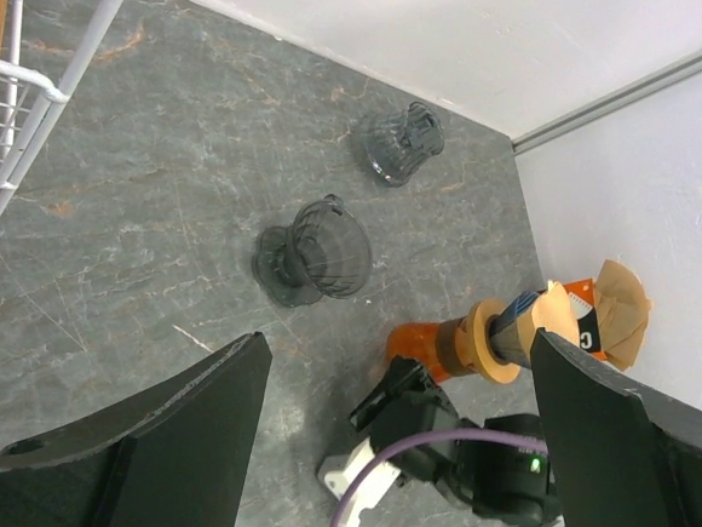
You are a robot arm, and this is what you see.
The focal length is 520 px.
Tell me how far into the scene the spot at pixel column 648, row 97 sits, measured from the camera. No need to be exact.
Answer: That's 0.94 m.
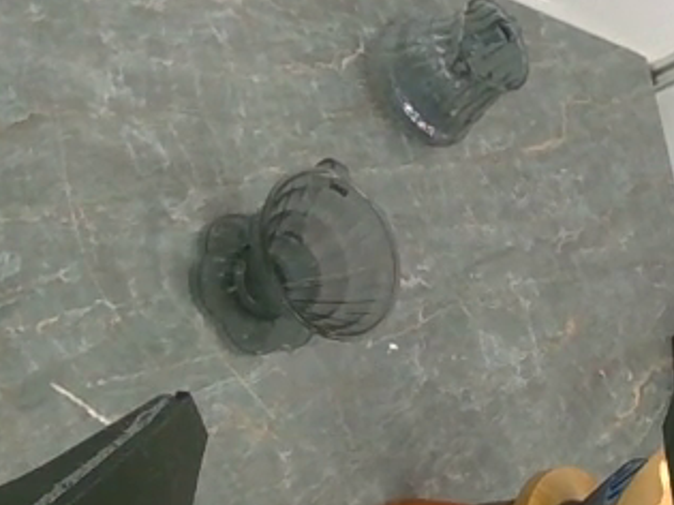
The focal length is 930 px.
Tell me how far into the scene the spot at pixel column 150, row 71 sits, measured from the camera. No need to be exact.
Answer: That's 0.61 m.
